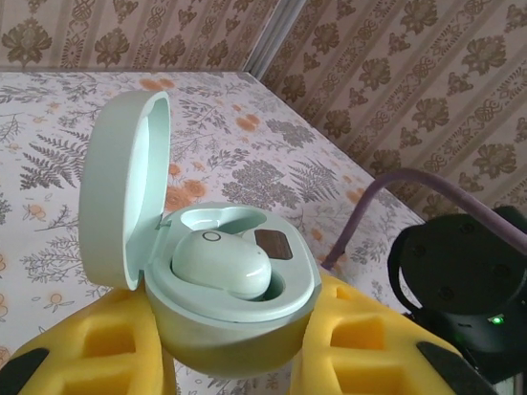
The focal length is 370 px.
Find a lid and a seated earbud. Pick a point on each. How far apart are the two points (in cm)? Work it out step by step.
Lid: pixel (123, 182), depth ≈ 6.2 cm
Seated earbud: pixel (211, 258), depth ≈ 7.6 cm
Offset in the image plane ≈ 2.1 cm
Depth offset = 7.6 - 6.2 = 1.4 cm
Distance = √(offset in the image plane² + depth offset²) = √(2.1² + 1.4²) = 2.5 cm
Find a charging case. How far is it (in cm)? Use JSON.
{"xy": [226, 337], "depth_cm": 6.7}
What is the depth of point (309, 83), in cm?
89.2
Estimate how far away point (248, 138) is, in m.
0.652
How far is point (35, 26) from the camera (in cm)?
51.4
